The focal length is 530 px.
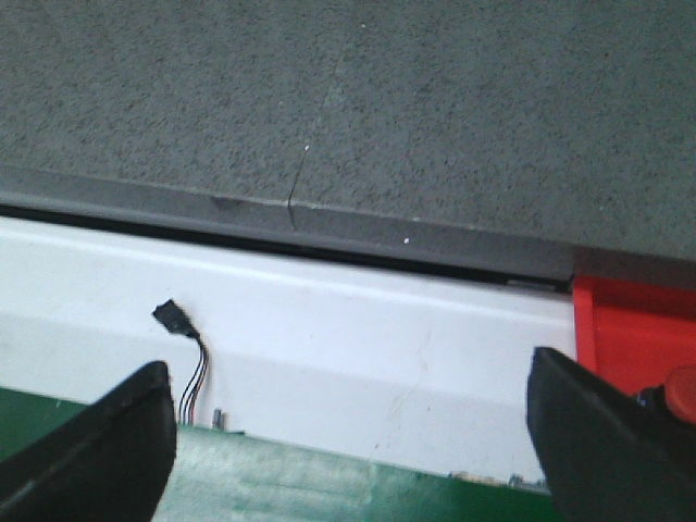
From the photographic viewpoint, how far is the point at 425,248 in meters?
0.402

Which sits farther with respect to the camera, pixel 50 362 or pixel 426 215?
pixel 50 362

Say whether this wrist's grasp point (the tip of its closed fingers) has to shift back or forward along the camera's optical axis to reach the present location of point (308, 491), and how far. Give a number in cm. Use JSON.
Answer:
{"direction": "forward", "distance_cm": 18.6}

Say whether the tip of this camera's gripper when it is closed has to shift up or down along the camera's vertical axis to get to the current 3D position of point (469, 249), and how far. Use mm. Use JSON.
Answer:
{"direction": "up", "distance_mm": 32}

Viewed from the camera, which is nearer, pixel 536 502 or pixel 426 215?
pixel 536 502

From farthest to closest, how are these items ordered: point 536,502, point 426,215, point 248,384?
point 248,384
point 426,215
point 536,502

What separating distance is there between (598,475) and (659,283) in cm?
33.7

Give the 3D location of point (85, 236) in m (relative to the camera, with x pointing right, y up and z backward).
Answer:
(-0.246, 0.012, -0.497)

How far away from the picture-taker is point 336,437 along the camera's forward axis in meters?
0.385

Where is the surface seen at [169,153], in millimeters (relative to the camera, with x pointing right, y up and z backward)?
(-145, 76, -424)

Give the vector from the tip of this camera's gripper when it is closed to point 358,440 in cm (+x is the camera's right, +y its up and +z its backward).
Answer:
(0.4, -10.5, -26.5)

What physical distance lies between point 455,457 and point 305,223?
20.0 centimetres

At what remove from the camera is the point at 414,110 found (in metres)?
0.438

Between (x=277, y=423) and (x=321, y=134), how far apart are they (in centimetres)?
22.5

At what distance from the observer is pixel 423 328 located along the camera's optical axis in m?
0.430

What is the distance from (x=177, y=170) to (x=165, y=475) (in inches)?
13.35

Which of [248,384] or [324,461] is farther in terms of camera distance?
[248,384]

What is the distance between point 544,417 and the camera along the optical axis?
0.108 meters

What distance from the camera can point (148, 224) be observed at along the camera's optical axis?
19.68 inches

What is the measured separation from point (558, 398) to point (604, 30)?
1.583ft

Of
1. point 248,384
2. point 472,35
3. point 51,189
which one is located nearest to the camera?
point 248,384

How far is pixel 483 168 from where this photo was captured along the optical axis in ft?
1.314

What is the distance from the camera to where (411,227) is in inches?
15.10

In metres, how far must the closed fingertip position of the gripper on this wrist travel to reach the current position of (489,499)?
0.221

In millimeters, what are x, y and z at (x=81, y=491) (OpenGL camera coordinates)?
(-39, -35, -78)

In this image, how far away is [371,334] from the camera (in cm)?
42.9

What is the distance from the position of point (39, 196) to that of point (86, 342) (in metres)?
0.133
